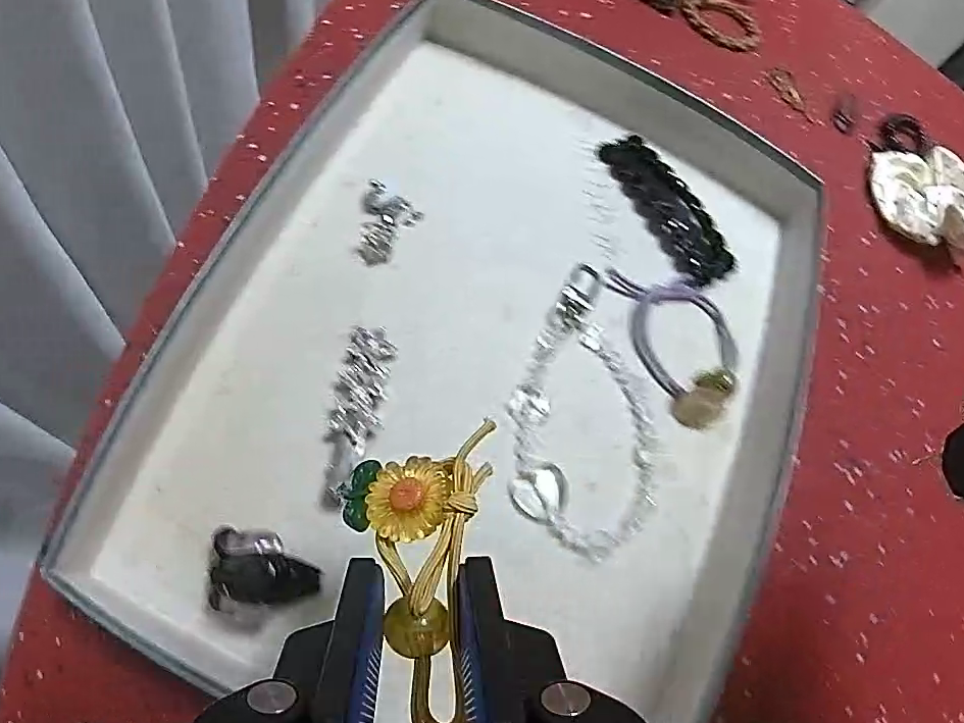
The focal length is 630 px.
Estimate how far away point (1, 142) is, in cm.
29.2
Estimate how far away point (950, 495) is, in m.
0.248
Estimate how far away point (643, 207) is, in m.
0.252
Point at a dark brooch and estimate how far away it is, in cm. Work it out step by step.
Pixel: (257, 581)
Opposite edges: (265, 531), (265, 607)
Size in the image = 607 - 531 = 76 px
Physical size ≈ 2.4 cm
Distance = focal length × physical size / size in the image = 630 × 2.4 / 76 = 19.9 cm
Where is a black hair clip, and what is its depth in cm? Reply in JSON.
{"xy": [666, 208], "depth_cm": 24.9}
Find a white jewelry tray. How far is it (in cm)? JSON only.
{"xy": [252, 258], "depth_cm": 21.7}
